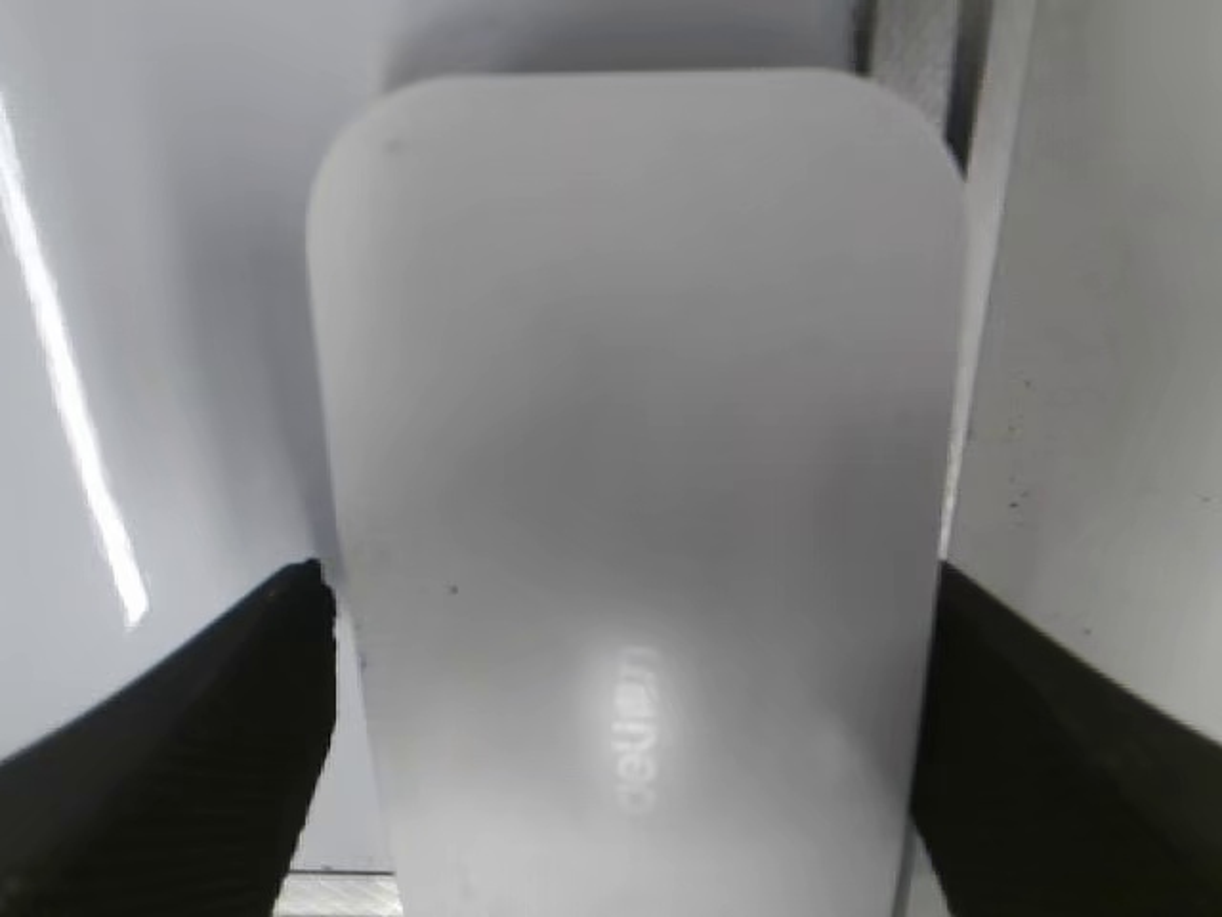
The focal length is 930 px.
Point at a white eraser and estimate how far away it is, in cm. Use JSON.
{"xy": [632, 478], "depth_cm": 9.5}
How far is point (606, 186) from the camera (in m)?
0.09
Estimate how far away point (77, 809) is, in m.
0.07
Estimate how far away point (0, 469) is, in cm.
13.3
